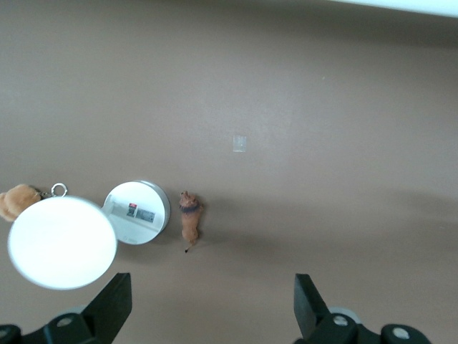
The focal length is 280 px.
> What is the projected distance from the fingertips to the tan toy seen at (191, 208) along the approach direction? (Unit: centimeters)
The gripper's remaining advance to be level with the tan toy seen at (191, 208) is 30.7 centimeters.
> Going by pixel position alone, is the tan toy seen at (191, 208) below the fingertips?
No.
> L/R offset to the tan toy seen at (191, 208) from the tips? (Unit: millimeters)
To be in line with the tan toy seen at (191, 208), the fingertips should slide 58 millimeters to the left.
